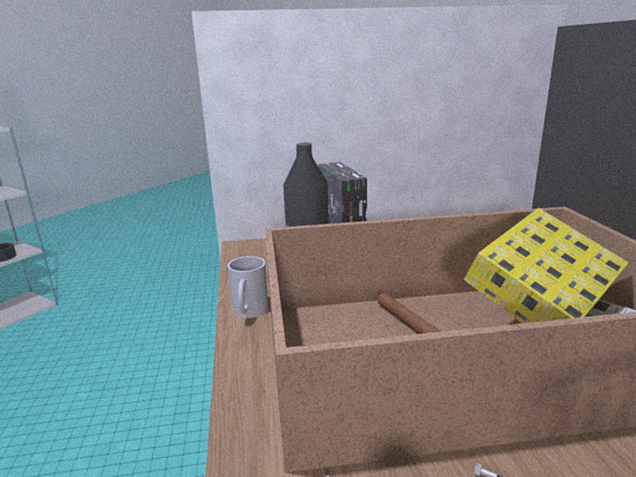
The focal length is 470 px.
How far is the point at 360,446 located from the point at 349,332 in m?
0.287

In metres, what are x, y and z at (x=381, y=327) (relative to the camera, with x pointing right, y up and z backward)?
(0.117, -0.162, -0.862)

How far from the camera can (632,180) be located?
103.2 cm

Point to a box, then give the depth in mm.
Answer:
(544, 270), 708 mm

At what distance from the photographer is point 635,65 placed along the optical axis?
99.8 cm

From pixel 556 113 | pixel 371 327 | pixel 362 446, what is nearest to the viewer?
pixel 362 446

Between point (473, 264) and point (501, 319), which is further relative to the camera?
point (501, 319)

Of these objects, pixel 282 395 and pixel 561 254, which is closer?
pixel 282 395

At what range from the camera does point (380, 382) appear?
543mm

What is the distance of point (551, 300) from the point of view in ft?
2.172

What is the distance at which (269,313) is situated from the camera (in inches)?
36.39

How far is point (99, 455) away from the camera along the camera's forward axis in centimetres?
137.5

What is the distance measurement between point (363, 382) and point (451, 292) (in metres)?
0.488

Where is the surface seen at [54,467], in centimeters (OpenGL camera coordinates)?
(-74.8, -64.9, -134.2)

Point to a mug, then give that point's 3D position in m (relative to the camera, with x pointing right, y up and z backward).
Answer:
[248,286], at (-0.130, -0.090, -0.887)

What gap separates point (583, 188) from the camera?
118.3cm

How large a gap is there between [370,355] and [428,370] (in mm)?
75

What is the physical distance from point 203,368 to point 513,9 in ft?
4.931

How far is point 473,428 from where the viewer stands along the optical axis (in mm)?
587
